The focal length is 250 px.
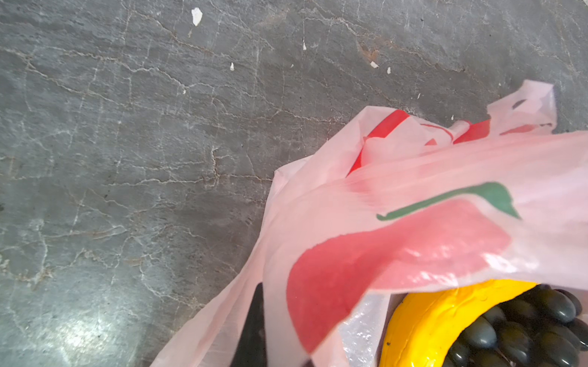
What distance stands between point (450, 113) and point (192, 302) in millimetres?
236

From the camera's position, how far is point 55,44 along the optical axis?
110 mm

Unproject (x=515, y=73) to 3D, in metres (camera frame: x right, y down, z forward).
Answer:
(0.219, -0.103, 0.261)

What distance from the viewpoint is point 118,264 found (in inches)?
4.83

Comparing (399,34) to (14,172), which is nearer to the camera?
(14,172)

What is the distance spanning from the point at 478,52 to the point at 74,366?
0.357 meters

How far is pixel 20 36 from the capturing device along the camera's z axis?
0.341 ft

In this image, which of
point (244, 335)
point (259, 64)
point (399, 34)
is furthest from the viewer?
point (399, 34)

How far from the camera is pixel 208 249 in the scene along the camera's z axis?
0.141m

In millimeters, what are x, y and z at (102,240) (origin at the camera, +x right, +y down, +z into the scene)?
(-96, 26, 120)

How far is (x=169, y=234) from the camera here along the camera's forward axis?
0.132 m

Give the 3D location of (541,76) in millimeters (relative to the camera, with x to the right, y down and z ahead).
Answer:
(258, -106, 278)

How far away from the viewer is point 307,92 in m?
0.166

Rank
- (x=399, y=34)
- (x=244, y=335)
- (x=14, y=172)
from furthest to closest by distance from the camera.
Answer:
(x=399, y=34), (x=14, y=172), (x=244, y=335)

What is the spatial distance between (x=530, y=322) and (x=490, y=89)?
0.585ft

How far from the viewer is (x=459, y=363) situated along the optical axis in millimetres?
181

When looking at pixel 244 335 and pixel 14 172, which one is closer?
pixel 244 335

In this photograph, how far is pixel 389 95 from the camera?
195mm

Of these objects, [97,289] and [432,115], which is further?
[432,115]

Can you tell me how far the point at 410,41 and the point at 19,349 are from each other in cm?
29.7

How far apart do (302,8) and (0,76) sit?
171mm

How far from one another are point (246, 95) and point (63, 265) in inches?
4.89

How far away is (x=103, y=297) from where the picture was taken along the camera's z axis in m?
0.120
